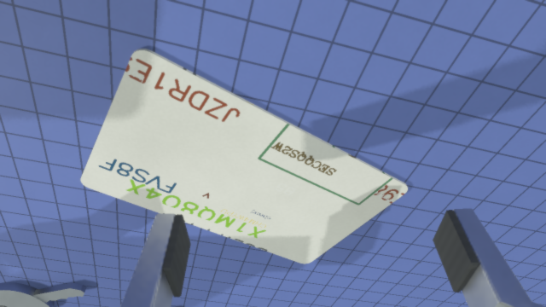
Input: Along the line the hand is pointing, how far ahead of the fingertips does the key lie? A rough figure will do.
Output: 2 cm
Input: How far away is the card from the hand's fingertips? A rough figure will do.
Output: 3 cm
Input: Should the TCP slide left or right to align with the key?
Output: left
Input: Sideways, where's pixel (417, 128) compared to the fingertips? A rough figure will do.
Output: right: 3 cm
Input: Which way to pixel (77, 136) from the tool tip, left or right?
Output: left
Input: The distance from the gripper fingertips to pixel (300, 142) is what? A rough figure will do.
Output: 2 cm
